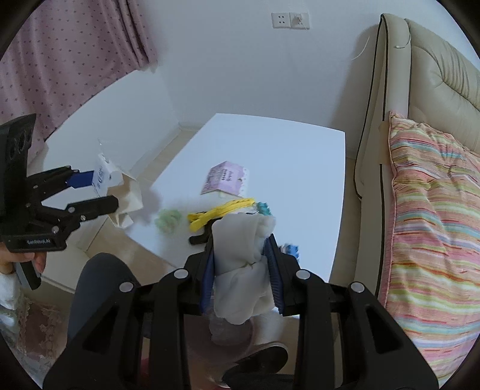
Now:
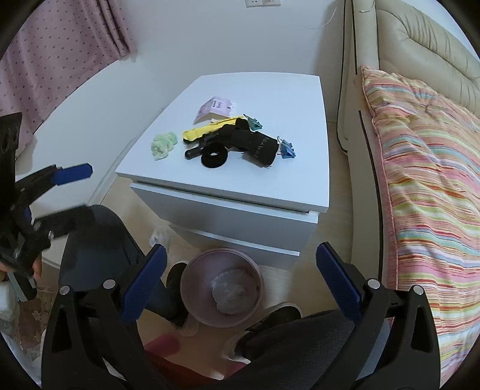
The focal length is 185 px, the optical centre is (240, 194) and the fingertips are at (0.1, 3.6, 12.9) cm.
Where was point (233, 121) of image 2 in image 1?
[241, 207]
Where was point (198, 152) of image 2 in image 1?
[202, 241]
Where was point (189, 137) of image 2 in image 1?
[192, 229]
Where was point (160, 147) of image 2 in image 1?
[163, 227]
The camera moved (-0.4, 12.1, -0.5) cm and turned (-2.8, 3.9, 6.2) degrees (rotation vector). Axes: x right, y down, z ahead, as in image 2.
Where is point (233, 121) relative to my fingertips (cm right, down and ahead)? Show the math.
Match in image 1: (241, 207)
Lens distortion: small
Corrected for the turn = (241, 207) rotated by (2.8, -3.9, -6.2) degrees = (229, 198)
Disparity in y = 198 - 121 = 77 px
Pixels from centre = 198 - 194 = 4 px
Depth = (focal length · move down - pixels from centre · move ahead) / disparity = (185 · 12.1 - 4 · (-0.5)) / 77 = (2238.5 - (-2)) / 77 = 2240.5 / 77 = 29.1 cm
Right of the camera ≈ -1.1 cm
Down from the camera ≈ -12.2 cm
From the fingertips = (right, down, depth) - fingertips = (-1.1, -12.2, 29.1) - (0.1, 3.6, 12.9) = (-1.2, -15.8, 16.2) cm
Between the fingers? no
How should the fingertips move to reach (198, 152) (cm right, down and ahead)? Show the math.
Match in image 1: (202, 241)
Lens distortion: small
Corrected for the turn = (202, 241) rotated by (2.8, -3.9, -6.2) degrees = (194, 237)
Disparity in y = 237 - 152 = 85 px
Pixels from centre = 237 - 194 = 43 px
Depth = (focal length · move down - pixels from centre · move ahead) / disparity = (185 · 12.1 - 43 · (-0.5)) / 85 = (2238.5 - (-21.5)) / 85 = 2260 / 85 = 26.6 cm
Right of the camera ≈ -6.2 cm
Down from the camera ≈ -6.2 cm
From the fingertips = (right, down, depth) - fingertips = (-6.2, -6.2, 26.6) - (0.1, 3.6, 12.9) = (-6.3, -9.8, 13.7) cm
Between the fingers? no
